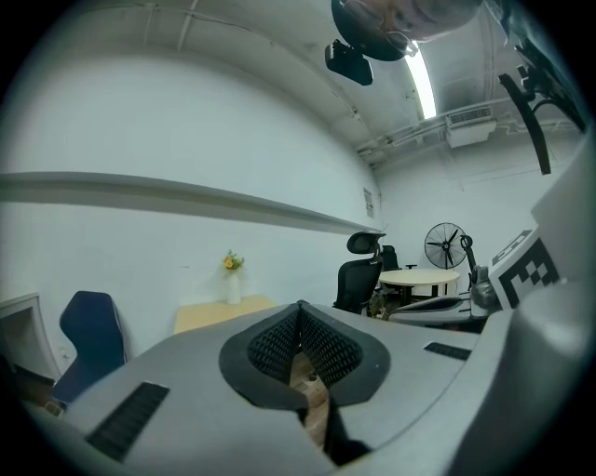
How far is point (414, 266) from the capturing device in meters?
2.405

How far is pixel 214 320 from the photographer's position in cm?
61.8

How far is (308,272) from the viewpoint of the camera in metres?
1.494

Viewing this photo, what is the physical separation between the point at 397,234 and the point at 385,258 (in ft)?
2.153

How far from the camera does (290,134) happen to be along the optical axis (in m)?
1.372

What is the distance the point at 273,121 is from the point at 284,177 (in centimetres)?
68.5

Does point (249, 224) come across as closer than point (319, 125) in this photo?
Yes

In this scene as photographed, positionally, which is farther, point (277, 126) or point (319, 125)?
point (319, 125)

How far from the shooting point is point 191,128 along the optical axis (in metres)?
0.703

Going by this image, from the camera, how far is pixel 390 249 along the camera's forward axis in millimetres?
2775

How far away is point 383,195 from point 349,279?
10.377ft

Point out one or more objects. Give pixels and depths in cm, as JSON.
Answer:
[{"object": "table", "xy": [219, 315], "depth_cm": 67.5}]

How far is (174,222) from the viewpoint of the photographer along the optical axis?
2.507 ft

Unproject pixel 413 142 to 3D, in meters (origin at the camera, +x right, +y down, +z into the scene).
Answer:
(2.654, -2.159, 2.346)

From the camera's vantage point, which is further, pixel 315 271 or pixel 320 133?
pixel 320 133

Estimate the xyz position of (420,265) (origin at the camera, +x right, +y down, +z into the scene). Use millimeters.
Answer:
(2522, 610, 2330)

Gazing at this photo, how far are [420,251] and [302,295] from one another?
269.5cm

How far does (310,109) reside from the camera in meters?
1.793
